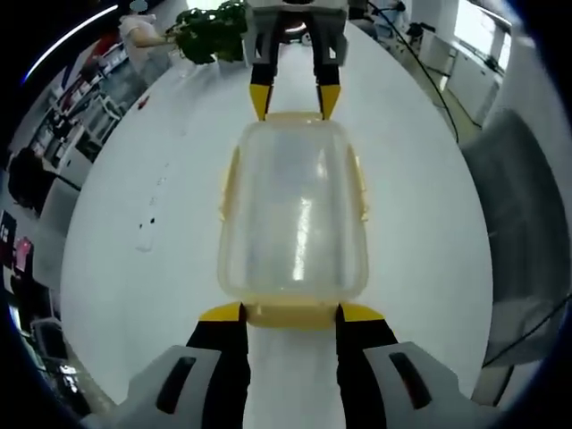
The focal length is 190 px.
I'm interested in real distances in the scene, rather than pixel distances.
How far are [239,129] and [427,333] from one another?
45.0cm

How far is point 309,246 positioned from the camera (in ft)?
0.69

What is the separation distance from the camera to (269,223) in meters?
0.22

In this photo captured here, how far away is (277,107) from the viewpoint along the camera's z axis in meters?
0.34

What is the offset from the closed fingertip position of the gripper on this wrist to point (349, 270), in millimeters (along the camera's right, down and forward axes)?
(68, 10, 73)

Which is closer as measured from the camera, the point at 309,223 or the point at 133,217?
the point at 309,223

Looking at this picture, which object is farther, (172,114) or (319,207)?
(172,114)

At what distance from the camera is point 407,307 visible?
18.1 centimetres

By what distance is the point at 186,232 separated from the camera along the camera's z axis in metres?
0.25

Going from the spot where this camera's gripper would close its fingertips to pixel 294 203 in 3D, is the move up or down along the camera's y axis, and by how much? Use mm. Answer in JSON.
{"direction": "up", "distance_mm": 65}

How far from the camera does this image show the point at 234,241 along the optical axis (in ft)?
0.71

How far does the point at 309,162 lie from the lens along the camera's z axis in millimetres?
246

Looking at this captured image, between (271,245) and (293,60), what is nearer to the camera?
(271,245)

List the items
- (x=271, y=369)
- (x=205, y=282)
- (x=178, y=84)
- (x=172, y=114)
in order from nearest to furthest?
1. (x=271, y=369)
2. (x=205, y=282)
3. (x=172, y=114)
4. (x=178, y=84)

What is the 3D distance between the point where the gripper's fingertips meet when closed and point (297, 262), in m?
0.08

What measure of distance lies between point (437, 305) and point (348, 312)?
19.2 cm

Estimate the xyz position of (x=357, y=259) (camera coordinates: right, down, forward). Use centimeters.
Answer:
(7.6, 5.0, 20.1)

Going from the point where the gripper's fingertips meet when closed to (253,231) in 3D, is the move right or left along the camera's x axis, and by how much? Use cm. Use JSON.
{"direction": "left", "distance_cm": 4.1}

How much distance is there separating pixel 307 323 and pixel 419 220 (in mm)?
212

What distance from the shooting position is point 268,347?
183 millimetres

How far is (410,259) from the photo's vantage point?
0.20 meters

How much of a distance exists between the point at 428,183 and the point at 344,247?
184mm

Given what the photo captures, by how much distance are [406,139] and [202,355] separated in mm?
385

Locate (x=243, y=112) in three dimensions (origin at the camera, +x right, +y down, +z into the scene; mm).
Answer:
(-99, -216, 348)

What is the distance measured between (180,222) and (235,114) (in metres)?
0.25

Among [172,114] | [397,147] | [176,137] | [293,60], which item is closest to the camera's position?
[397,147]

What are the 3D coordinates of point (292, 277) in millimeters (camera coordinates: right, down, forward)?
(2, 67, 197)
